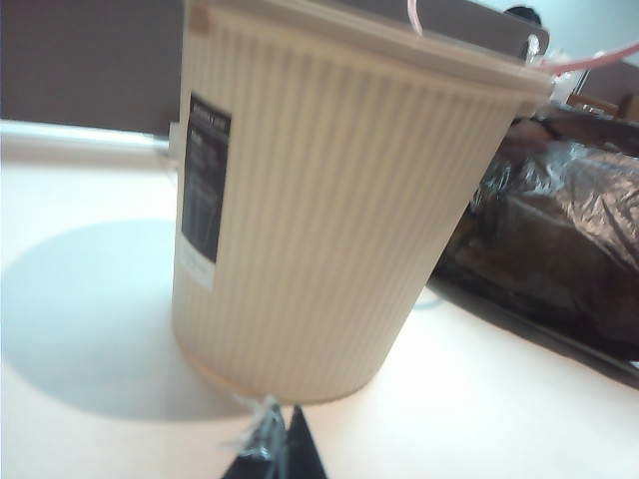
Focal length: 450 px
Prompt: Where along the depth axis is the spot at pixel 4,146, counting from the camera? (Unit: mm) Roughly is fine. Tell me briefly.
Response: I'd estimate 587 mm.

Prompt: Where along the depth axis is the spot at pixel 123,111, counting from the camera? (Unit: mm) Roughly is fine. Tell me briefly.
Response: I'd estimate 667 mm.

Prompt: Where along the depth axis is the spot at pixel 140,304, counting from the camera? (Unit: mm) Roughly is fine. Tell me briefly.
Response: I'd estimate 387 mm.

Prompt: Where along the depth axis is the spot at pixel 213,238, counting from the camera? (Unit: mm) Roughly is fine. Tell me briefly.
Response: I'd estimate 287 mm.

Prompt: Where along the depth axis is the spot at pixel 163,384, counting from the camera? (Unit: mm) Roughly is fine. Tell me briefly.
Response: I'd estimate 319 mm.

